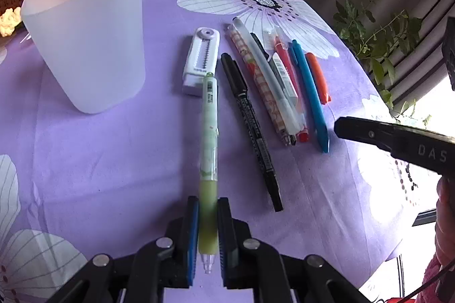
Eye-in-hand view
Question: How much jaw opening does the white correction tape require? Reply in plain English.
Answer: I'd estimate 25 millimeters.

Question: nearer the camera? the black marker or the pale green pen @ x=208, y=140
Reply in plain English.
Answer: The pale green pen is closer.

